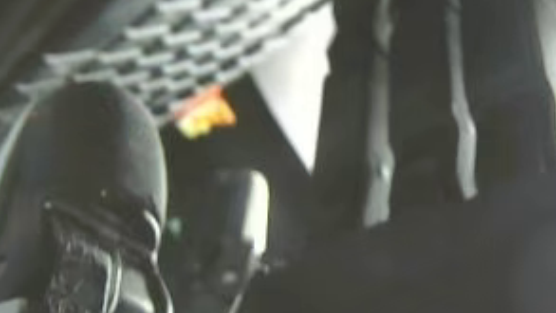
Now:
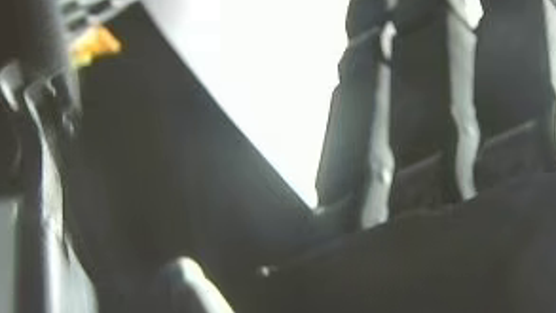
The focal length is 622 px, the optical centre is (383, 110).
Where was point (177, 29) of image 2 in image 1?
[282, 104]
